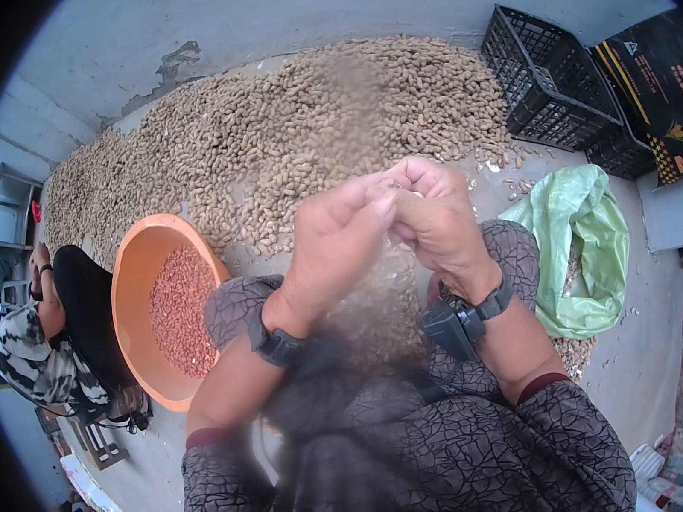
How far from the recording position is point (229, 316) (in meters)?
0.252

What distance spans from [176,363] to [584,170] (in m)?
1.204

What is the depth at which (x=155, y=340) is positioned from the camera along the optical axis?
2.218 feet

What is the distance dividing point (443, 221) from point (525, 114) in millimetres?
671

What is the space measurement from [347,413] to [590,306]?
1.942 feet

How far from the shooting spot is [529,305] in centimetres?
26.6

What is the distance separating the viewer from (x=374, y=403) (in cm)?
30.3

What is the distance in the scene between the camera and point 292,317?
0.190m

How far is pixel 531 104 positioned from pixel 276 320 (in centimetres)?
76.4

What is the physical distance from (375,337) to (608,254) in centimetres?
64.0

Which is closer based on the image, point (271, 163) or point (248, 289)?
point (248, 289)

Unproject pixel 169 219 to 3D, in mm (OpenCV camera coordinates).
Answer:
(-431, -91, 549)

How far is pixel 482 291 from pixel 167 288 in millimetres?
814

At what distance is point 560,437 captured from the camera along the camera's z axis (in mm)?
155

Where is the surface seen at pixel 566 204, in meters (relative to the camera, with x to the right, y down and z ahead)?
(0.452, -0.110, 0.380)

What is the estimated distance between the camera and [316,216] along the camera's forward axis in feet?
0.584

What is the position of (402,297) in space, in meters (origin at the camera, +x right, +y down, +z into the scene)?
(0.149, 0.102, 0.628)

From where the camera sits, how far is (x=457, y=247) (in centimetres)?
17.8

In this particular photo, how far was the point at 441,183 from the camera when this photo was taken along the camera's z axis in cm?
19.0
